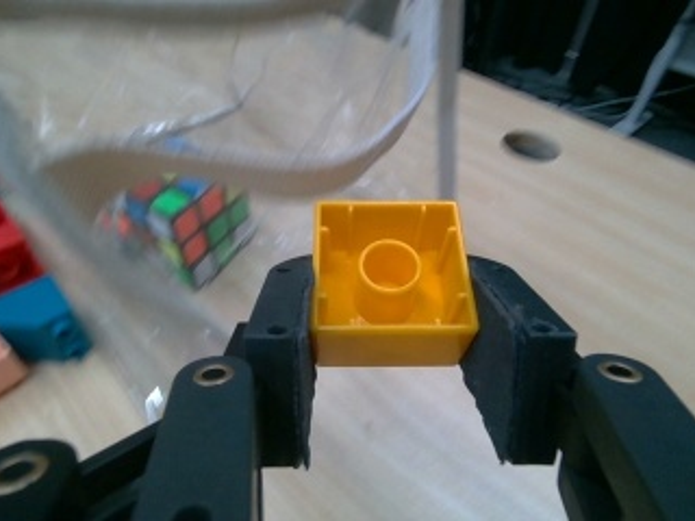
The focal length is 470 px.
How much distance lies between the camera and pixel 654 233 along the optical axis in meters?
0.342

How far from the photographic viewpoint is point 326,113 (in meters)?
0.428

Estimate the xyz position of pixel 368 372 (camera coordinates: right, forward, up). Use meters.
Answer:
(0.011, 0.243, -0.057)

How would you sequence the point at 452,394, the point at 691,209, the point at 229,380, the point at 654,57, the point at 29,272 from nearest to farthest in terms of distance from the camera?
the point at 229,380
the point at 452,394
the point at 29,272
the point at 691,209
the point at 654,57

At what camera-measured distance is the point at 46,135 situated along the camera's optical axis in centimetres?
37.7

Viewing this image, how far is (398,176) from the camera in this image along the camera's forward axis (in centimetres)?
36.8

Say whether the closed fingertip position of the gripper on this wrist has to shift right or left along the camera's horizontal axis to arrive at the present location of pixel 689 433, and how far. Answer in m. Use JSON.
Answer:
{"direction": "right", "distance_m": 0.031}

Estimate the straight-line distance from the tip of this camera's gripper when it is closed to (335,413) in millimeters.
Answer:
132

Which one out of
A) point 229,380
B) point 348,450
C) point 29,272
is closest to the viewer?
point 229,380

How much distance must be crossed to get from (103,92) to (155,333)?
0.291 metres

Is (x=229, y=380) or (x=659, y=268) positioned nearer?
(x=229, y=380)

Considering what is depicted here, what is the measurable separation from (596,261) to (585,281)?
0.024 metres

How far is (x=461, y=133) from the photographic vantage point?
0.422 meters

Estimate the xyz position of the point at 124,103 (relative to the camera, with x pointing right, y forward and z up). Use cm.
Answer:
(-19.8, 41.8, 14.0)

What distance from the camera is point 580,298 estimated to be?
29.0 centimetres

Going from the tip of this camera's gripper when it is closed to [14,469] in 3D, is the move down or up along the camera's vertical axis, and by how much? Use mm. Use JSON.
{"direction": "down", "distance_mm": 17}

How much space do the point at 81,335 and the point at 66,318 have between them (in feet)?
0.048

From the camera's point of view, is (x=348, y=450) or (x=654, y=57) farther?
(x=654, y=57)

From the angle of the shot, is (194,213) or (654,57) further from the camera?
(654,57)

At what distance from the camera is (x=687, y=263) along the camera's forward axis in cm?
32.1

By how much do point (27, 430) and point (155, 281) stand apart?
9.7 cm

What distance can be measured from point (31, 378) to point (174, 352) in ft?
0.218

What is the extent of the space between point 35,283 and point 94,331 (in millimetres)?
38

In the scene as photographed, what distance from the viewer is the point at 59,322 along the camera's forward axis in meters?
0.217

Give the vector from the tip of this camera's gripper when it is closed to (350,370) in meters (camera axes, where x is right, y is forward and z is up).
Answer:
(-0.007, 0.130, -0.050)

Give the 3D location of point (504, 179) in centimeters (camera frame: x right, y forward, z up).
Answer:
(12.6, 37.7, 6.5)

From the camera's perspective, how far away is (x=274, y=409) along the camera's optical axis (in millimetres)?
72
